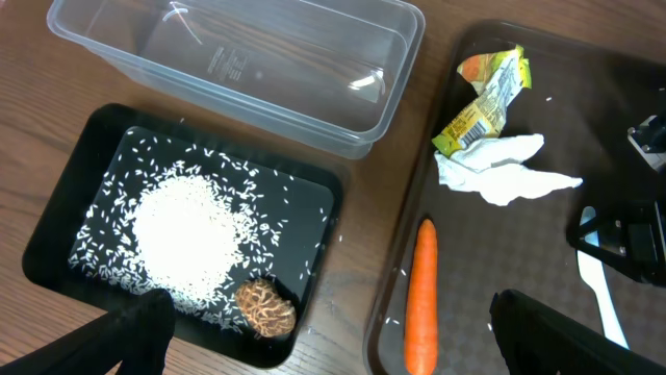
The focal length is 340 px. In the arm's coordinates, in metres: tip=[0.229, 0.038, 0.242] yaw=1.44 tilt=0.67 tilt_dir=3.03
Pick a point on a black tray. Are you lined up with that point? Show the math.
Black tray: at (315, 193)
Going straight down, the gripper lands at: (337, 273)
Error right in the image ≈ -0.024 m
Error up in the image ≈ 0.082 m
Image right, in the arm's axes = (cos(yaw), sin(yaw)) = (cos(1.44), sin(1.44)) = (0.130, 0.991)
Image up, in the arm's axes = (-sin(yaw), cos(yaw)) = (-0.991, 0.130)
Move = error right × image right + error up × image up = -0.024 × (0.130, 0.991) + 0.082 × (-0.991, 0.130) = (-0.084, -0.013) m
New position = tip + move = (0.229, 0.038) + (-0.084, -0.013) = (0.145, 0.025) m
Length of the move = √((-0.084)² + (-0.013)²) = 0.085 m
Lined up (within 0.02 m)? 0.085 ≥ 0.02, so no
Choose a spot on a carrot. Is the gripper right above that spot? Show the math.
Carrot: at (421, 344)
Going straight down, the gripper lands at: (337, 273)
Error right in the image ≈ 0.075 m
Error up in the image ≈ -0.060 m
Image right, in the arm's axes = (cos(yaw), sin(yaw)) = (cos(1.44), sin(1.44)) = (0.130, 0.991)
Image up, in the arm's axes = (-sin(yaw), cos(yaw)) = (-0.991, 0.130)
Move = error right × image right + error up × image up = 0.075 × (0.130, 0.991) + (-0.060) × (-0.991, 0.130) = (0.069, 0.067) m
New position = tip + move = (0.229, 0.038) + (0.069, 0.067) = (0.298, 0.105) m
Length of the move = √(0.069² + 0.067²) = 0.096 m
Lined up (within 0.02 m)? 0.096 ≥ 0.02, so no
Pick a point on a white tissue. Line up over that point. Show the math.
White tissue: at (484, 170)
Going straight down, the gripper lands at: (337, 273)
Error right in the image ≈ 0.141 m
Error up in the image ≈ 0.099 m
Image right, in the arm's axes = (cos(yaw), sin(yaw)) = (cos(1.44), sin(1.44)) = (0.130, 0.991)
Image up, in the arm's axes = (-sin(yaw), cos(yaw)) = (-0.991, 0.130)
Move = error right × image right + error up × image up = 0.141 × (0.130, 0.991) + 0.099 × (-0.991, 0.130) = (-0.080, 0.153) m
New position = tip + move = (0.229, 0.038) + (-0.080, 0.153) = (0.149, 0.191) m
Length of the move = √((-0.080)² + 0.153²) = 0.173 m
Lined up before moving (within 0.02 m)? 0.173 ≥ 0.02, so no
